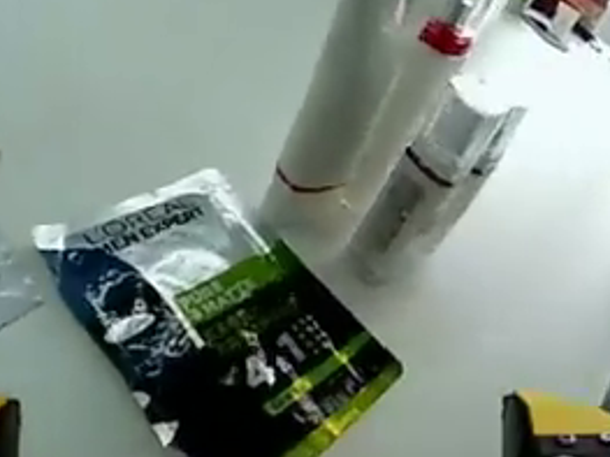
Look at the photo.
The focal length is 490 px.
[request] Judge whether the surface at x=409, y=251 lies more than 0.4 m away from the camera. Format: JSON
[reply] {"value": false}
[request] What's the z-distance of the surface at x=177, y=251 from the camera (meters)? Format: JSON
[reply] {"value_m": 0.239}
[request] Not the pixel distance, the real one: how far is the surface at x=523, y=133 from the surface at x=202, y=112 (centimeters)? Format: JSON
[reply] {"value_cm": 37.4}
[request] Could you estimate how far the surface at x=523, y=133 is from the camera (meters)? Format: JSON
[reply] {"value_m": 0.518}
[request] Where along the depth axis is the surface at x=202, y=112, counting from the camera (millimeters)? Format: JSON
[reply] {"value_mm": 331}
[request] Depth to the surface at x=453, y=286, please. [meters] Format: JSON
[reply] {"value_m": 0.302}
